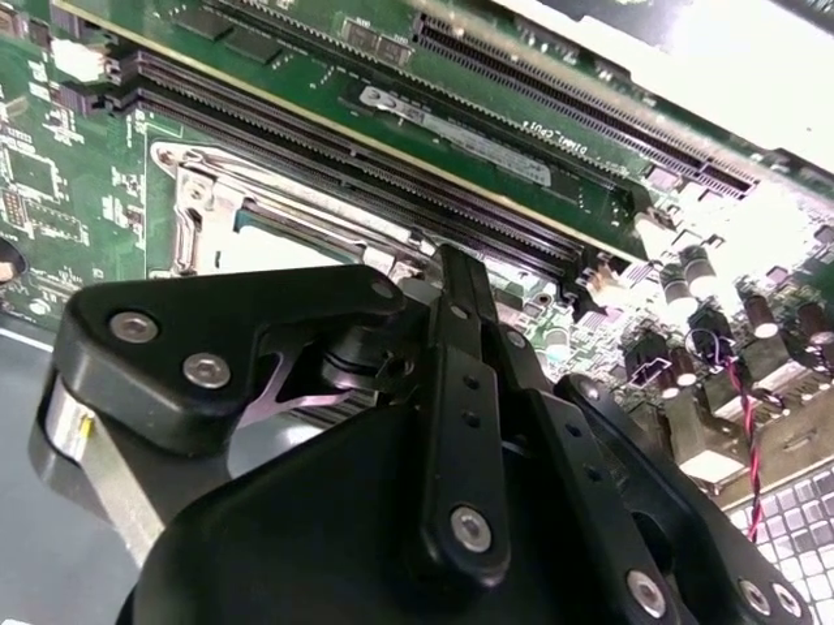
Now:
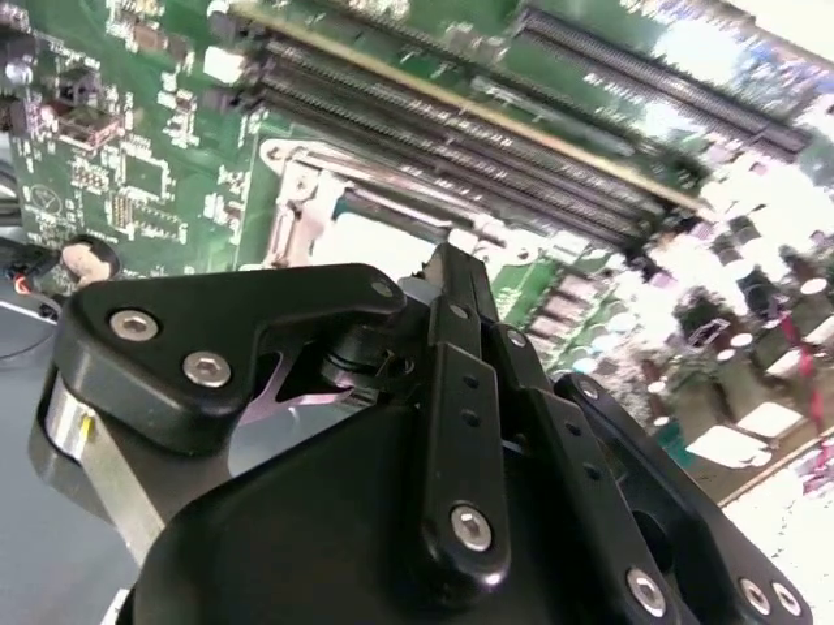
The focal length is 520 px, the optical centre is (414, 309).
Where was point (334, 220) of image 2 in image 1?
[237, 232]
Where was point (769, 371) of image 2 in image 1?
[716, 413]
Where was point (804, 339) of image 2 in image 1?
[756, 384]
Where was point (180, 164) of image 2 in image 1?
[68, 163]
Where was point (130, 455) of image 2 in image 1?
on the gripper
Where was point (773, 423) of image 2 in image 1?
[714, 470]
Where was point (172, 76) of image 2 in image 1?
[40, 65]
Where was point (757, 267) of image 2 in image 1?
[712, 299]
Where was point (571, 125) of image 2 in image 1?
[481, 147]
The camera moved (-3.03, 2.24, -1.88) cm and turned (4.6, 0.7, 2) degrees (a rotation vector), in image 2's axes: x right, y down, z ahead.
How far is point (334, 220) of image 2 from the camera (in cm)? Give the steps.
Match in image 1: (237, 232)
Lens distortion: small
Without the rotation = (237, 232) rotated by (-4.6, -0.7, -2) degrees = (230, 280)
Shift in x = 230 - 334 = -104 px
Pixels from centre = 230 - 414 = -184 px
Depth = (focal length × move right - pixels from centre × move ahead) / shift = (520 × (-3.03) - (-184) × (-1.88)) / (-104) = (-1575.6 - 345.92) / (-104) = -1921.52 / (-104) = 18.5 cm
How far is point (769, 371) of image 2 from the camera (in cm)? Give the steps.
Match in image 1: (716, 413)
Lens distortion: small
Without the rotation = (716, 413) rotated by (-4.6, -0.7, -2) degrees = (717, 446)
Shift in y = 446 - 371 = 75 px
Pixels from centre = 446 - 309 = 137 px
Depth = (focal length × move down - pixels from centre × move ahead) / shift = (520 × 2.24 - 137 × (-1.88)) / 75 = (1164.8 - (-257.56)) / 75 = 1422.36 / 75 = 19.0 cm
